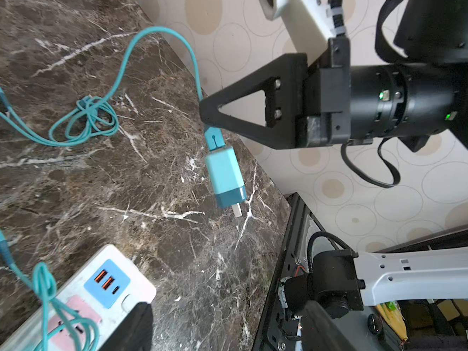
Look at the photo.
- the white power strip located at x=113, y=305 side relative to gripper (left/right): Left.
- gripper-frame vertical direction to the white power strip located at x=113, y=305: Down.
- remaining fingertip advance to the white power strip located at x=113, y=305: 9.7 cm.
